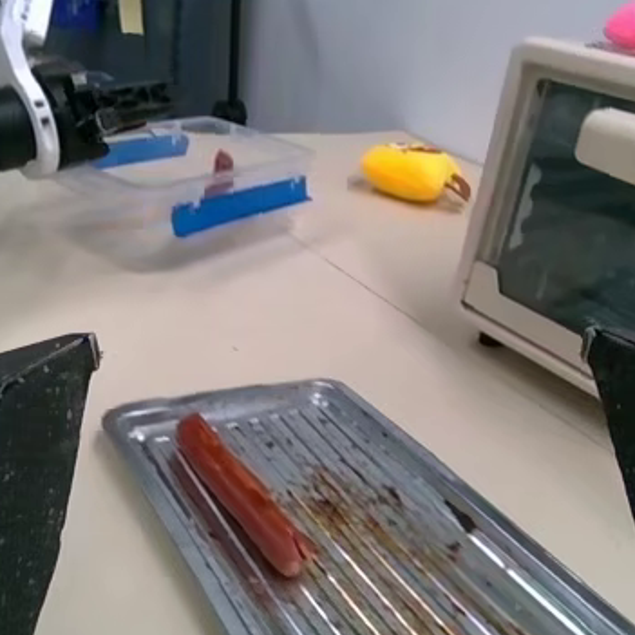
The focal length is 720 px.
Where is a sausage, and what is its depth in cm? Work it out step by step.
Pixel: (221, 471)
Opposite edges: (226, 509), (260, 481)
Apparent span = √((260 − 226)² + (509 − 481)²) = 44 px
Physical span ≈ 1.7 cm
Depth = focal length × physical span ÷ apparent span = 720 × 1.7 ÷ 44 = 27.8 cm
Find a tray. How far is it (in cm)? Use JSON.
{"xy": [435, 634], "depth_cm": 25.9}
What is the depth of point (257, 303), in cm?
49.4
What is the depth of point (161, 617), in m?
0.25
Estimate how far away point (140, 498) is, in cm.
30.2
